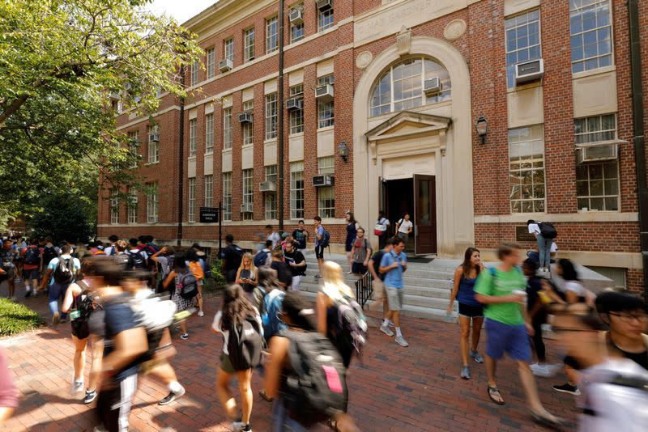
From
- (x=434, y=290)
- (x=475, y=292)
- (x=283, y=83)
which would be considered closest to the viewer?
(x=475, y=292)

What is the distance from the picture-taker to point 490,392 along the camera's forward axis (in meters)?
3.99

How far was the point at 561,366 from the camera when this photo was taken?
192 inches

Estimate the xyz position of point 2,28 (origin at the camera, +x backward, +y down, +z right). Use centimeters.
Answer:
(-737, -435, -747)

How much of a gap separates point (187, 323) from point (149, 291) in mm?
4392

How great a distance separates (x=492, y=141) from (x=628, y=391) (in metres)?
10.0

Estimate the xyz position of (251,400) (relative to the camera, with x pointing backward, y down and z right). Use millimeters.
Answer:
(-3330, 1940, -760)

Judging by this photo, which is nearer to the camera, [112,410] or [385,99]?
[112,410]

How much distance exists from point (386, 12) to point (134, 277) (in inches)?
524

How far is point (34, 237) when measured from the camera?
1961 cm

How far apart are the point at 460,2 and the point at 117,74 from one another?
11.4 m

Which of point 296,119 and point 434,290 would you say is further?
point 296,119

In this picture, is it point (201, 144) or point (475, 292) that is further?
point (201, 144)

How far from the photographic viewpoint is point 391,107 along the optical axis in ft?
40.5

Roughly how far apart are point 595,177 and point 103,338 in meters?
11.6

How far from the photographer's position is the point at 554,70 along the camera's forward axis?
9.45 metres

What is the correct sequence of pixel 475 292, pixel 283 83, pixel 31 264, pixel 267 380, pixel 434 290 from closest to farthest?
pixel 267 380, pixel 475 292, pixel 434 290, pixel 31 264, pixel 283 83

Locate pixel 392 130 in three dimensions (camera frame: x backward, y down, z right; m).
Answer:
(-12.00, -3.23, 2.59)

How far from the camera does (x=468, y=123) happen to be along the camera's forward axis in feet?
34.9

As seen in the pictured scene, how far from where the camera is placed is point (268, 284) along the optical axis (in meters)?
4.11

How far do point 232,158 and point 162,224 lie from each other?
679cm

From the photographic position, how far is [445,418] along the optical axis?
3633 millimetres

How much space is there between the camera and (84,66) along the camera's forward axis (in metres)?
8.54
